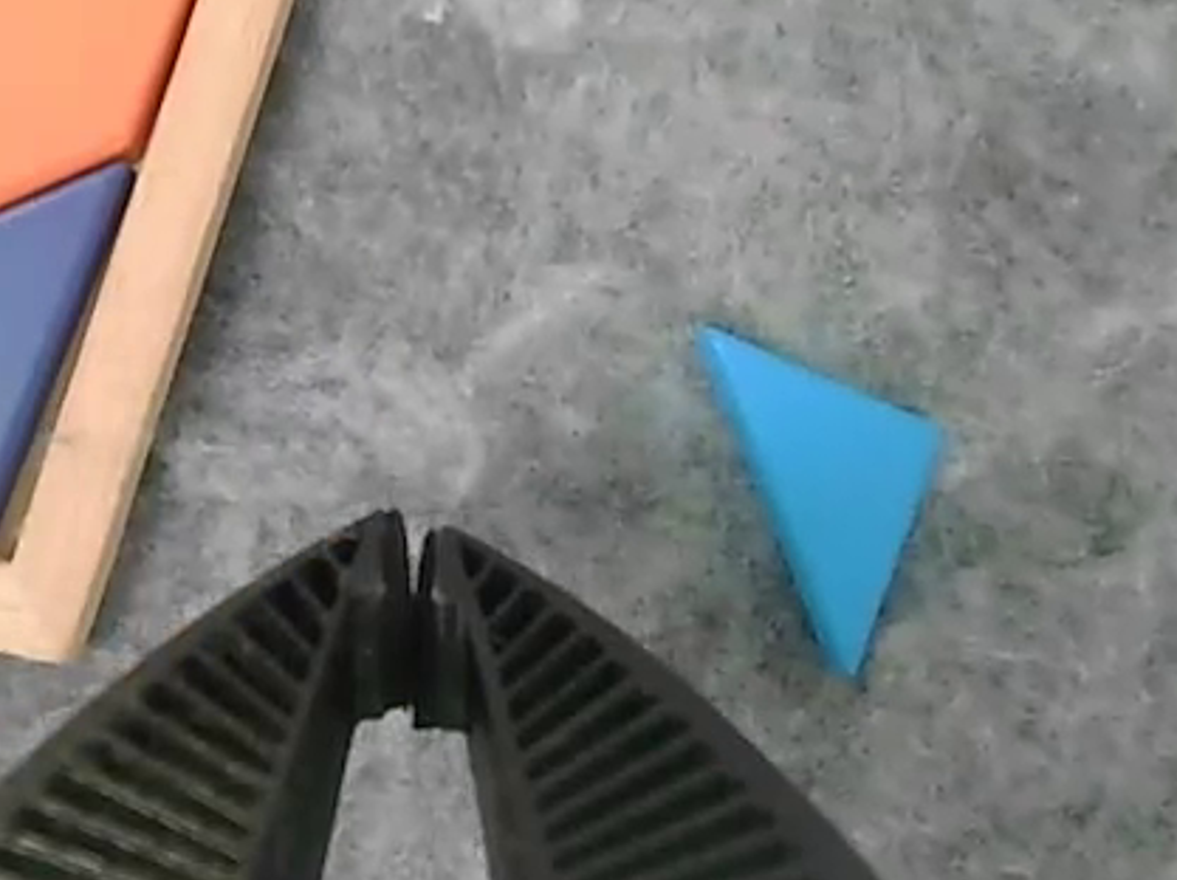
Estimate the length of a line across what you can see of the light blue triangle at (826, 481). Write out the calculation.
Actual span ≈ 2.6 cm
Edges: (762, 508), (942, 434)
Span in pixels = √((942 - 762)² + (508 - 434)²) = 195 px
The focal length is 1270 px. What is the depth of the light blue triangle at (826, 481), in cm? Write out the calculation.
Depth = focal length × actual span / span in pixels = 1270 × 2.6 / 195 = 16.9 cm
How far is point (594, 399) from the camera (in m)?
0.167
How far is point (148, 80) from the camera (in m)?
0.153
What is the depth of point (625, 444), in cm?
16.7
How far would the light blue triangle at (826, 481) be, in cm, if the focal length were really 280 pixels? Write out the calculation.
Depth = focal length × actual span / span in pixels = 280 × 2.6 / 195 = 3.7 cm
